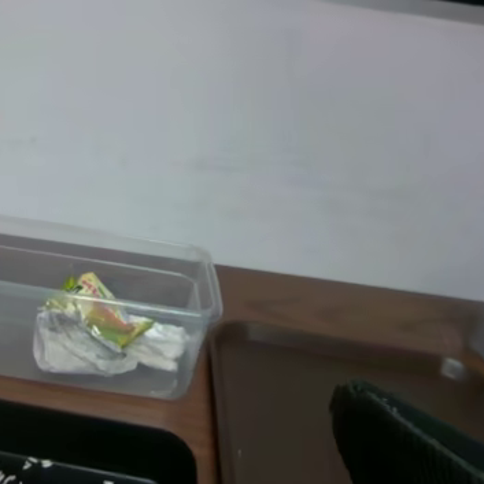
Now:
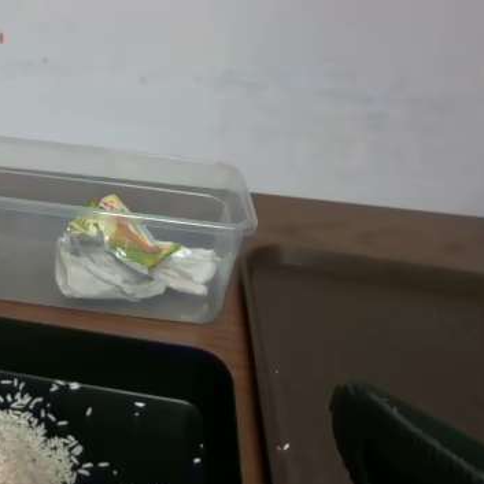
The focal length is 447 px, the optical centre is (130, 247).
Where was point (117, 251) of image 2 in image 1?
[92, 329]
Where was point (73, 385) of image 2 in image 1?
[45, 463]
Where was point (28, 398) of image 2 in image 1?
[1, 476]
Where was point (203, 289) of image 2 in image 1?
[173, 365]
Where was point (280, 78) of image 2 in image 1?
[248, 164]
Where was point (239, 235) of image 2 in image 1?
[206, 321]
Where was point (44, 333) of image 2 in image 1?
[20, 411]
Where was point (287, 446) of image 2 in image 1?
out of view
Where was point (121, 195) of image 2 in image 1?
[99, 272]
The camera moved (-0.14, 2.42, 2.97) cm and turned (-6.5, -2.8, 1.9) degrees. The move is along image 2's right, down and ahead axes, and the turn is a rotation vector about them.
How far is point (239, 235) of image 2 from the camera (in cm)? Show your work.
Same point in image 1: (206, 321)
Lens distortion: small
Corrected for the turn = (206, 321) rotated by (6.5, 2.8, -1.9) degrees = (229, 267)
Shift in y = 267 - 235 = 32 px
Pixels from centre = 267 - 247 = 20 px
Depth = (focal length * move down - pixels from centre * move ahead) / shift = (447 * 2.42 - 20 * 2.97) / 32 = (1081.74 - 59.4) / 32 = 1022.34 / 32 = 31.9 cm
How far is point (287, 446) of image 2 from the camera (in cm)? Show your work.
Same point in image 1: out of view, so can't triangulate
Depth: about 27.6 cm
